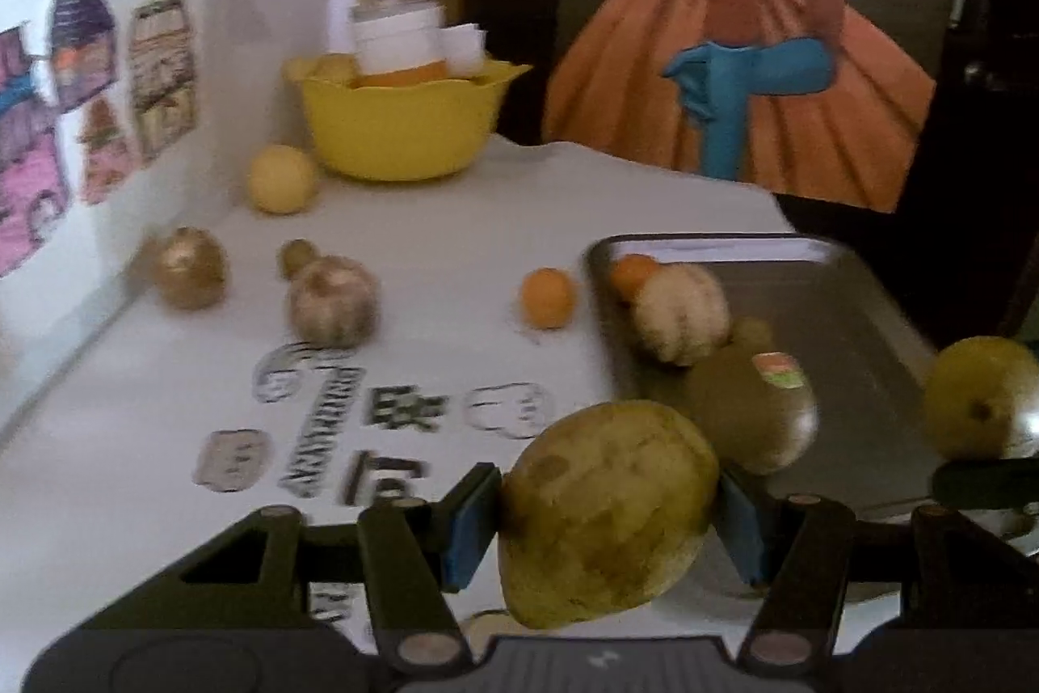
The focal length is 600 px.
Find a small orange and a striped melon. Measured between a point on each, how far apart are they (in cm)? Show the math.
Small orange: at (548, 296), depth ≈ 33.2 cm
Striped melon: at (682, 310), depth ≈ 30.8 cm
Offset across the image ≈ 7.2 cm
Depth offset = 33.2 - 30.8 = 2.4 cm
Distance = √(offset across the image² + depth offset²) = √(7.2² + 2.4²) = 7.6 cm
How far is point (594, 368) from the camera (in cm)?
32.0
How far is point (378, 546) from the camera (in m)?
0.088
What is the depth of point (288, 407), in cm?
25.6
